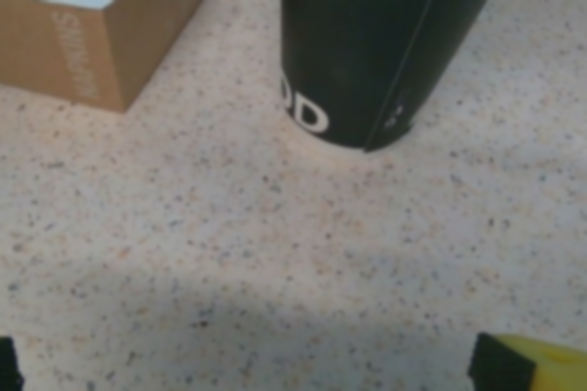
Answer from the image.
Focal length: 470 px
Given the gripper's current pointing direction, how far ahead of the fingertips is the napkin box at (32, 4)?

0.143 m

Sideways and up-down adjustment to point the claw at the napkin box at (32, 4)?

0.089 m left / 0.055 m up

